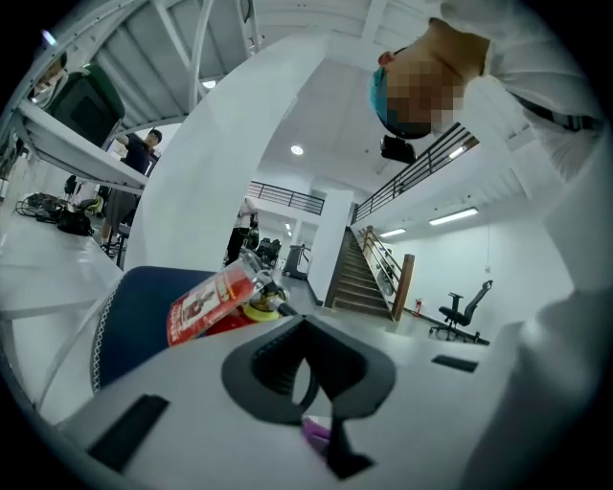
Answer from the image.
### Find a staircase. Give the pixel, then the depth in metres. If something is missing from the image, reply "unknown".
(369, 273), 3.28 m

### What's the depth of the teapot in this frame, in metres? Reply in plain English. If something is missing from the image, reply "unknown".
unknown

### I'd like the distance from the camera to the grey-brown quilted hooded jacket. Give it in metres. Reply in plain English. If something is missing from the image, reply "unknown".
unknown

